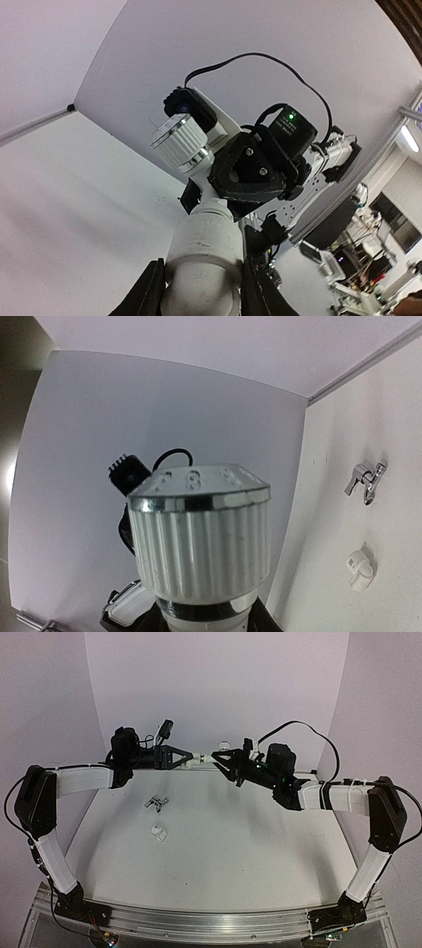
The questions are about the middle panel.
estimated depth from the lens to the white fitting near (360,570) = 28.7 centimeters.
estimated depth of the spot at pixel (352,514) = 38.6 centimeters.
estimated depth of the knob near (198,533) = 5.0 centimeters.
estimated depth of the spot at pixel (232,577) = 5.2 centimeters.
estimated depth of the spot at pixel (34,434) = 63.4 centimeters.
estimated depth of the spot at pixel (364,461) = 37.6 centimeters.
